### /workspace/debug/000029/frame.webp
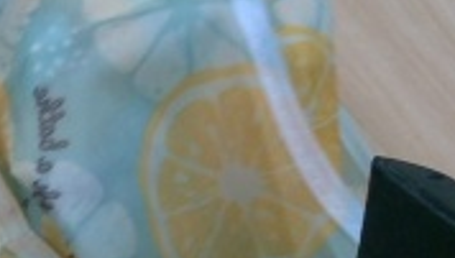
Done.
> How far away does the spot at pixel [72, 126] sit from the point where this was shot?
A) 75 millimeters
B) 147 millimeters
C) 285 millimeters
B
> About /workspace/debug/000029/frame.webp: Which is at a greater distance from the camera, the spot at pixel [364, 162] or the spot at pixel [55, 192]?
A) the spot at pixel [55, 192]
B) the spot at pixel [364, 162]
B
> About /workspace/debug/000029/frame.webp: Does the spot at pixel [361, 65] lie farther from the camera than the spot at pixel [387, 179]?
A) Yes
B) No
A
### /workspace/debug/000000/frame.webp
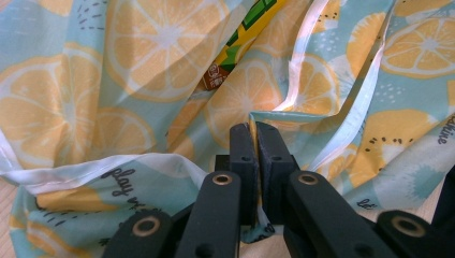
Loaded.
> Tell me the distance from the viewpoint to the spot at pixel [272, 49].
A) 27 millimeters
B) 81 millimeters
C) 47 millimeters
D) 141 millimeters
D
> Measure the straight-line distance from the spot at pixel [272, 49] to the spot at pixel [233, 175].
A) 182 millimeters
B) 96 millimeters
B
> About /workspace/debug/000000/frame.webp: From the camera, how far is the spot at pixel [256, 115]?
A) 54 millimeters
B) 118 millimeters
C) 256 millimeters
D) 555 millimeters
B
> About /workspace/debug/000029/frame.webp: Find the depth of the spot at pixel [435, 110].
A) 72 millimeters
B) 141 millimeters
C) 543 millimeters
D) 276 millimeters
D
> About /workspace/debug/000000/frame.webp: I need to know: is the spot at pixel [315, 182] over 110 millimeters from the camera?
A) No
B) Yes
A
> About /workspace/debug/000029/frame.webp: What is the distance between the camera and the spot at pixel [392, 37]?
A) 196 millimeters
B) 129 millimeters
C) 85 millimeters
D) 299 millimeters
D
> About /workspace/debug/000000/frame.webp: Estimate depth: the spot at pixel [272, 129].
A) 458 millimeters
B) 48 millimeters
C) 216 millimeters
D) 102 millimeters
D
